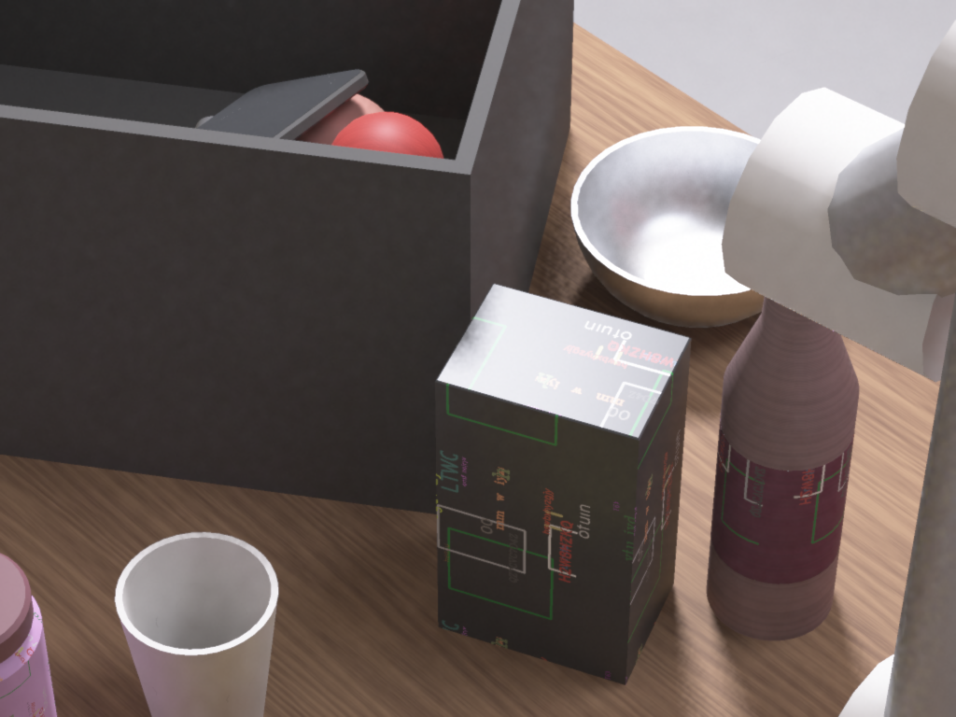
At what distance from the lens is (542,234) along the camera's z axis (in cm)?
159.4

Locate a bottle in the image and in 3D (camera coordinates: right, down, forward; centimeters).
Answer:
[781, 476], at (13.4, 5.2, 131.6)

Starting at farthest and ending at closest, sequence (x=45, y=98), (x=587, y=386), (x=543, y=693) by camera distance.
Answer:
(x=45, y=98) > (x=543, y=693) > (x=587, y=386)

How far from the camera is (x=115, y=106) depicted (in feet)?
5.467

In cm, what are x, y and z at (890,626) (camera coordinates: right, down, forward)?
(19.3, 12.6, 139.9)

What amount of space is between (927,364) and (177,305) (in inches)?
18.72

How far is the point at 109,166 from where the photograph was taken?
1.330 meters

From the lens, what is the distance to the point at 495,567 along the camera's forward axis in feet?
4.437

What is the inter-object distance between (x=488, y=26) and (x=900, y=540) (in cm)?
37.3

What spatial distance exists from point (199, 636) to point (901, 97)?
4.864 feet

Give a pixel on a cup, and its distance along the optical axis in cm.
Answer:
(196, 613), 135.2 cm

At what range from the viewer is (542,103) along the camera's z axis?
4.982ft

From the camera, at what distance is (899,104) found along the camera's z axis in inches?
106.22

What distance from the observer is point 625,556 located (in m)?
1.313

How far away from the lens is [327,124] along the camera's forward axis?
152.2 centimetres

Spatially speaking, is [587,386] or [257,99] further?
[257,99]

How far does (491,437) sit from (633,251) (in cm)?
30.5

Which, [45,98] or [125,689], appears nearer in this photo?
[125,689]

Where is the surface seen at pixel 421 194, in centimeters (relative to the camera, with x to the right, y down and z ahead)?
(-2.5, -7.2, 130.7)
